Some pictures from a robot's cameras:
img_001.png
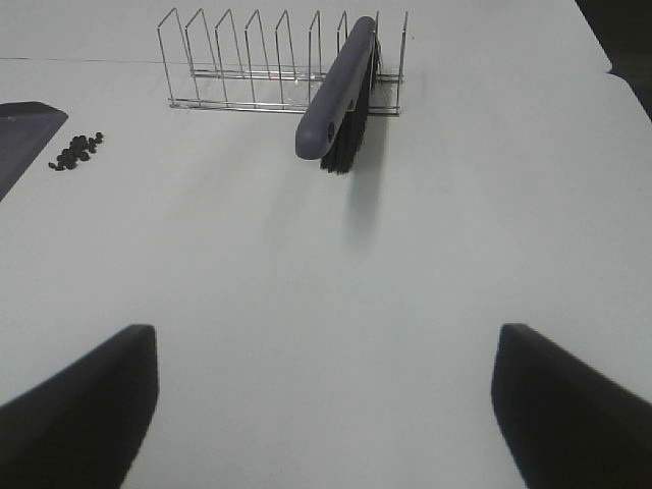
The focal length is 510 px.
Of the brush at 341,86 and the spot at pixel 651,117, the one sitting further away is the spot at pixel 651,117.
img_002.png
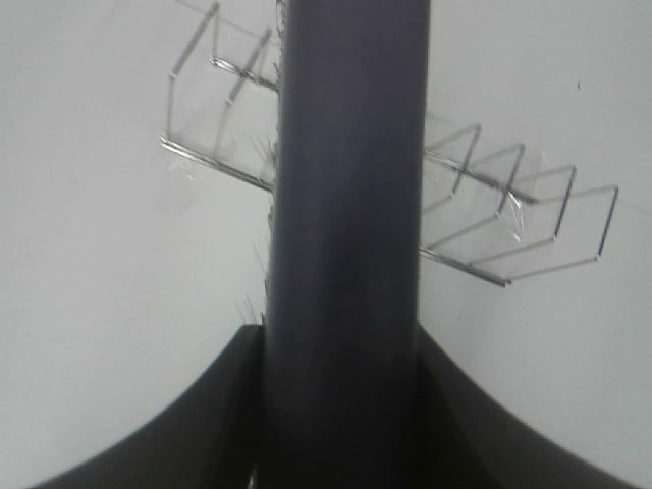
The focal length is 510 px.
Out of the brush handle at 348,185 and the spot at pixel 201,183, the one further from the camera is the spot at pixel 201,183.
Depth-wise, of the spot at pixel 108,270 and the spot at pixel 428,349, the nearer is the spot at pixel 428,349.
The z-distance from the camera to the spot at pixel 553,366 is 42.3 cm.
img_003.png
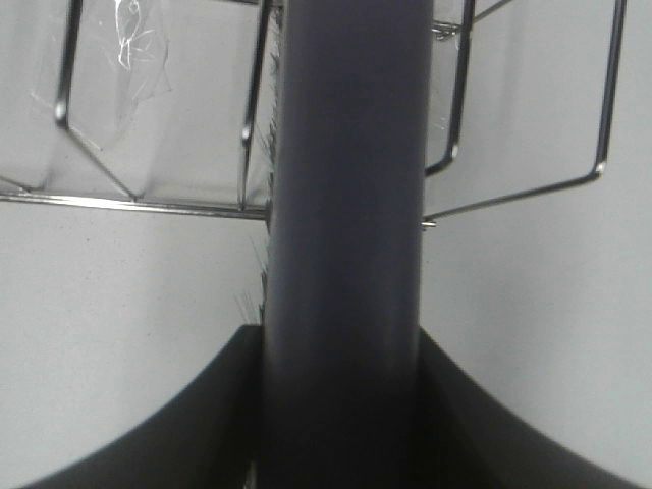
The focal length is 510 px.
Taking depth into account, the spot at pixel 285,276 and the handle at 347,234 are 1.5 cm apart.
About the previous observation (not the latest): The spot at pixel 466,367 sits 40.6 cm from the camera.
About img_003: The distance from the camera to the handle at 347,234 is 9.7 cm.
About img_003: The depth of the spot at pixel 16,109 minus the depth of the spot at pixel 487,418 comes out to 11.3 cm.
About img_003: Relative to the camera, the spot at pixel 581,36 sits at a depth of 23.1 cm.
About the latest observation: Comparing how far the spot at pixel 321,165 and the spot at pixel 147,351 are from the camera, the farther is the spot at pixel 147,351.
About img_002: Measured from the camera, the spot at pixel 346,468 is 8.8 cm away.
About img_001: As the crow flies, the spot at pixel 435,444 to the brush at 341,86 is 30.0 cm.
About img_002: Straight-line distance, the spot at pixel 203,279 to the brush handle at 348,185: 29.5 cm.
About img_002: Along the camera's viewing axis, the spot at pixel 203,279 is 37.0 cm out.
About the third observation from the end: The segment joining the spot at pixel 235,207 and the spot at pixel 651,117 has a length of 50.4 cm.
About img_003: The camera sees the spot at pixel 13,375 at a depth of 18.8 cm.
